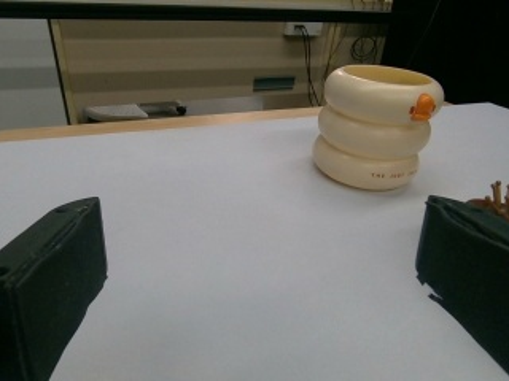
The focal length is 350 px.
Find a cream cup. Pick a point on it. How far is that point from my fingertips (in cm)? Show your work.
Where the fingertips would meet: at (252, 213), depth ≈ 11.4 cm
Cream cup: at (373, 140), depth ≈ 29.8 cm
Ahead = object depth - fingertip depth = 29.8 - 11.4 = 18.4 cm
Right of the fingertips ≈ 12.0 cm
Down from the fingertips ≈ -5.1 cm
Distance = sqrt(ahead^2 + right^2 + down^2) = sqrt(18.4^2 + 12.0^2 + (-5.1)^2) = 22.6 cm
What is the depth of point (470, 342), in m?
0.190
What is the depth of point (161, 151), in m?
0.383
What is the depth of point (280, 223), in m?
0.279
